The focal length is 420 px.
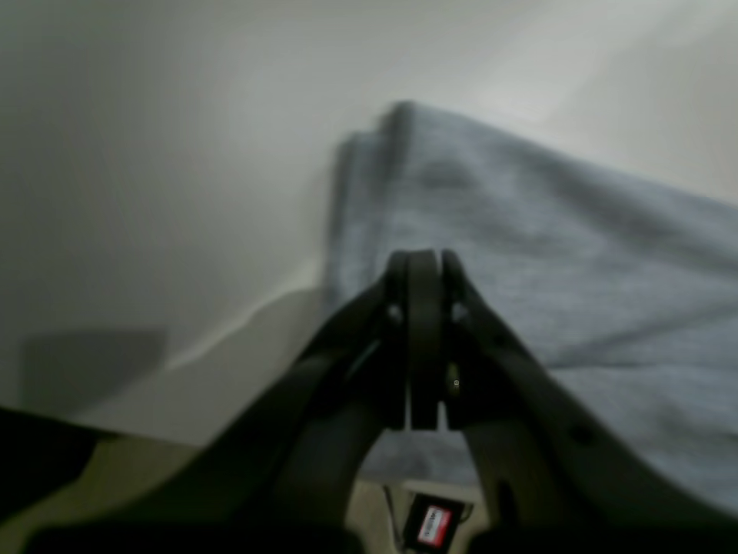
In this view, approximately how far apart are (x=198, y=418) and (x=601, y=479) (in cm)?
16.2

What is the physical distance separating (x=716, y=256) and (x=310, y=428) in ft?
0.67

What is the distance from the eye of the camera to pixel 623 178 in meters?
0.18

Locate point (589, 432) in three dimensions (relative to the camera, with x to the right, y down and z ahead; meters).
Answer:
(0.033, 0.023, 0.058)

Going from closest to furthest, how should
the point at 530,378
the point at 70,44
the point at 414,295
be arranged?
the point at 530,378 < the point at 414,295 < the point at 70,44

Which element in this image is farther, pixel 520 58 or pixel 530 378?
pixel 520 58

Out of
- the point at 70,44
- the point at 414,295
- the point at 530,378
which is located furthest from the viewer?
the point at 70,44

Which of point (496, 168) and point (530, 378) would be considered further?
point (496, 168)

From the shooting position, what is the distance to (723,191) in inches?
6.98

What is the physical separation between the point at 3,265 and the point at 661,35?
11.56 inches

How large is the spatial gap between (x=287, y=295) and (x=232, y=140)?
6.5 centimetres

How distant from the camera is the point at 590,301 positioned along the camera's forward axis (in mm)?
177

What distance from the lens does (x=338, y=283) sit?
0.575ft

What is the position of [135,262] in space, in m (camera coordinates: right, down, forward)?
(-0.090, -0.005, 0.175)

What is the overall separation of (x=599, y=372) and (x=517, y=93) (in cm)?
13.0

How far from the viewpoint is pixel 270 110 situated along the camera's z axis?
0.574ft

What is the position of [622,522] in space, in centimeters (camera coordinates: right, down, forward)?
(2.9, 2.8, 4.5)

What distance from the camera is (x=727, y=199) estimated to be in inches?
6.98

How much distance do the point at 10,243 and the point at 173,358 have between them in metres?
0.07

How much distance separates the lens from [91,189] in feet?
0.57

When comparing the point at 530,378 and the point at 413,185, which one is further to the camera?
the point at 413,185

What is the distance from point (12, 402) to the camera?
0.18 meters

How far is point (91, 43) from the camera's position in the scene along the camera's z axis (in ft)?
0.57
